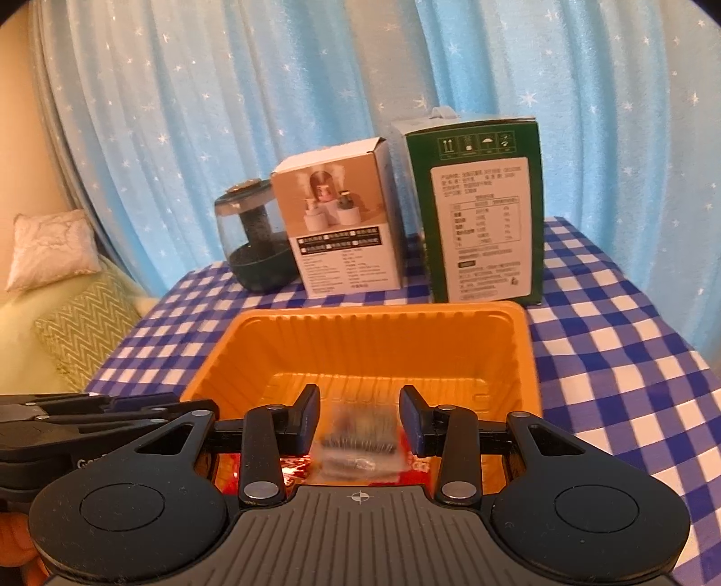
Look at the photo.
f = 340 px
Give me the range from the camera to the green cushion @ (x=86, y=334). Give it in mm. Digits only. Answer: 872
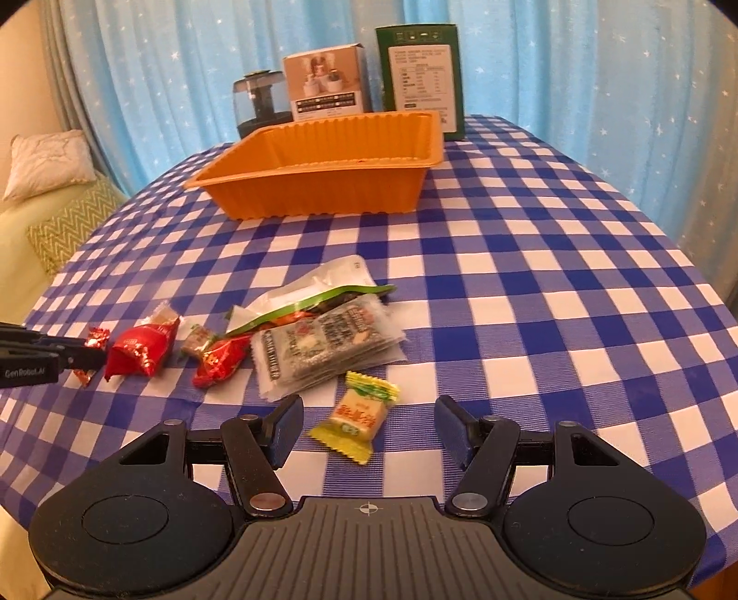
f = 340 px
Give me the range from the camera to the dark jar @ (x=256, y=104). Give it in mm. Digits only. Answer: 579
